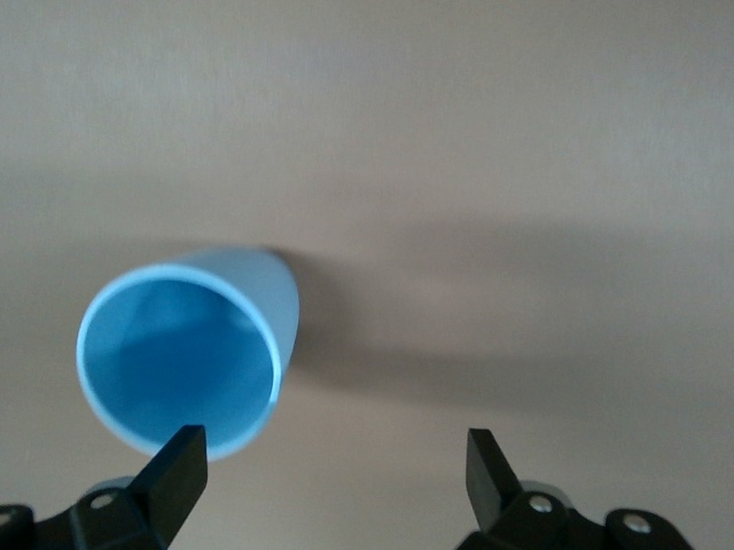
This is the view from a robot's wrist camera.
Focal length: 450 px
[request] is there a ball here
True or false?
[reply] false
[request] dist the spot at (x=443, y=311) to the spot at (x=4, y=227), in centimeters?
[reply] about 26.3 cm
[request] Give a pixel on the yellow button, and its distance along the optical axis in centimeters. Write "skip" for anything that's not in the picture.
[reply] skip
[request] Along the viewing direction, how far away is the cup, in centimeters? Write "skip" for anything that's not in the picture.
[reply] about 23.2 cm
